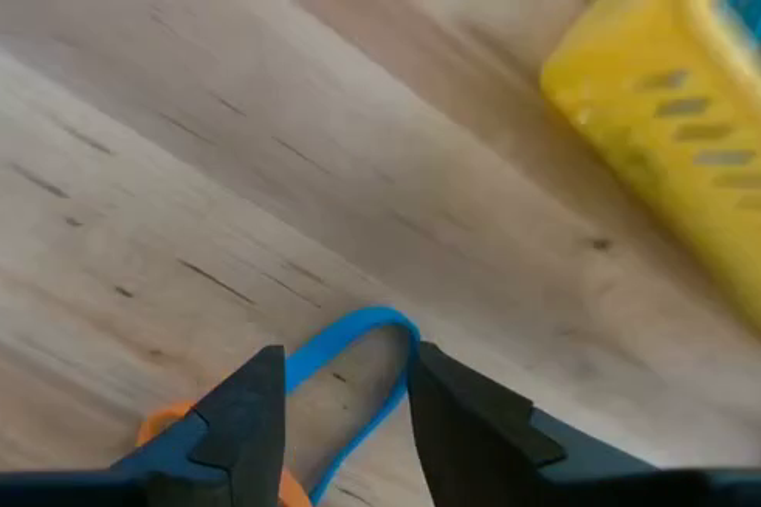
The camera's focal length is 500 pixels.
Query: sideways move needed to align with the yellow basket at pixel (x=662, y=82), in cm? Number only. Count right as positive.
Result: 5.5
